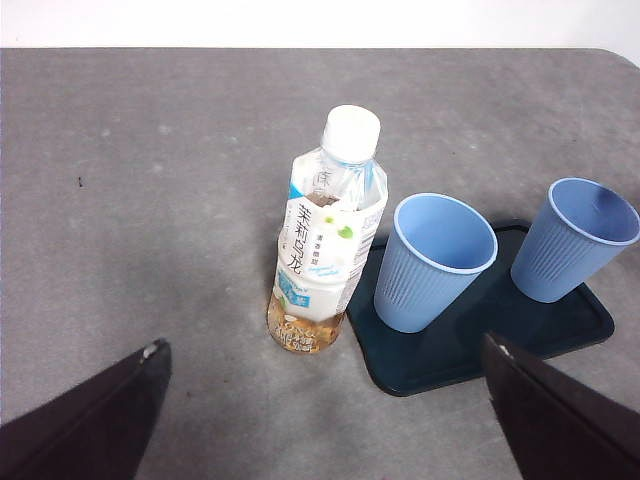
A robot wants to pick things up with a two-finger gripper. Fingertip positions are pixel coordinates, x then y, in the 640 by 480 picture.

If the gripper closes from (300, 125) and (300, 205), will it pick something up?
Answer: No

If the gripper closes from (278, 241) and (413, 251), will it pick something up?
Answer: No

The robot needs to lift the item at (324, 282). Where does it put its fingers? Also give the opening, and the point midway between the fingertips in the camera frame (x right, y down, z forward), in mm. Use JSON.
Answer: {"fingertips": [[284, 161], [407, 180]], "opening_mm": 73, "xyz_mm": [11, -41, 264]}

